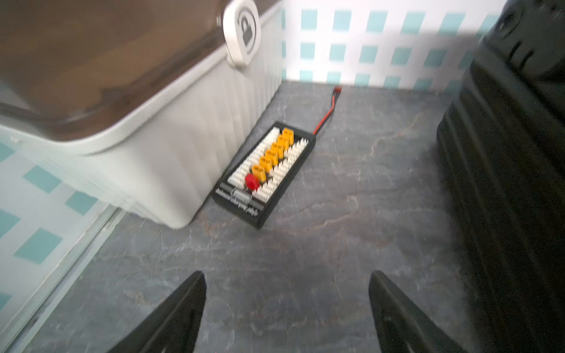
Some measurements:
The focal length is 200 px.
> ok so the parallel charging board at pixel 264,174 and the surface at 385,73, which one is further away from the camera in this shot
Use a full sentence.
As for the parallel charging board at pixel 264,174 and the surface at 385,73, the farther away is the surface at 385,73.
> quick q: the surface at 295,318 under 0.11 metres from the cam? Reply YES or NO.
NO
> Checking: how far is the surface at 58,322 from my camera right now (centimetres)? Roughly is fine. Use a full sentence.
Relative to the camera, the surface at 58,322 sits at a depth of 17 centimetres.
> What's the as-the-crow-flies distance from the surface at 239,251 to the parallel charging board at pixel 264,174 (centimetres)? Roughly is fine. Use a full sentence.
The distance from the surface at 239,251 to the parallel charging board at pixel 264,174 is 8 centimetres.
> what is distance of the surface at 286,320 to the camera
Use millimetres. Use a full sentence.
In camera coordinates, the surface at 286,320 has a depth of 165 millimetres.
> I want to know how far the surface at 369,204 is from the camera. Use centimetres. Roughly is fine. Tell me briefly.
The depth of the surface at 369,204 is 23 centimetres.
